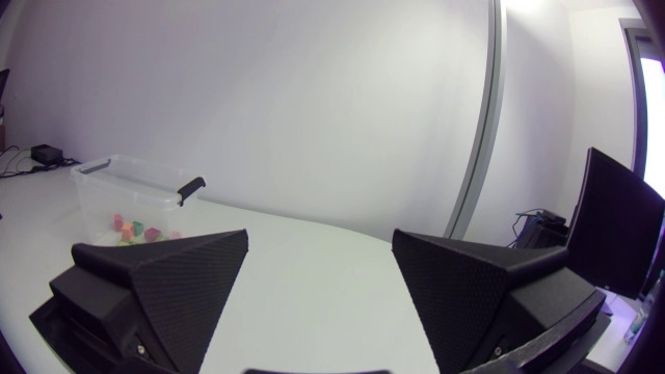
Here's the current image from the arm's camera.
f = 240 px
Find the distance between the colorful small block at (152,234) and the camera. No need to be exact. 31 cm
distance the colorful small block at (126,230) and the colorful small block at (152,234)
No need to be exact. 6 cm
